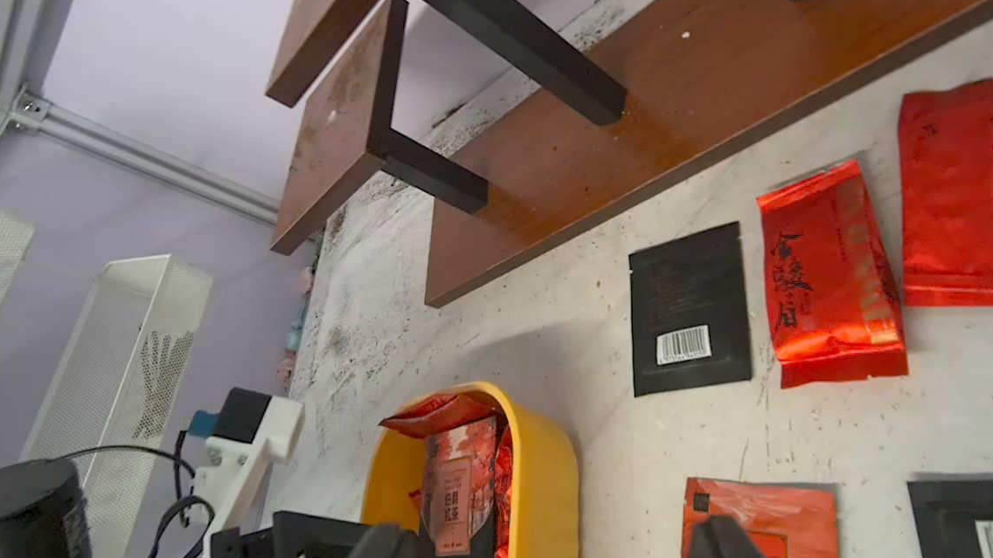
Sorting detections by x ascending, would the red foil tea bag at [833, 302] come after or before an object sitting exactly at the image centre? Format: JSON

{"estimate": "after"}

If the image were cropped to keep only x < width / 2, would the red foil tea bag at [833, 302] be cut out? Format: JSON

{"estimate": "yes"}

